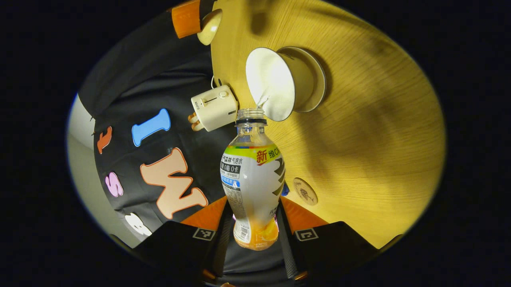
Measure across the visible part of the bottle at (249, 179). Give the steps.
Real size ≈ 5.1 cm
Endpoints: (222, 184), (284, 174)
Size in pixels = sqrt((284 - 222)^2 + (184 - 174)^2) = 63 px
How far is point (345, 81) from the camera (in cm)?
9.6
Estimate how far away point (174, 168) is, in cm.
50.8
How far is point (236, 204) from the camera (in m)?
0.099
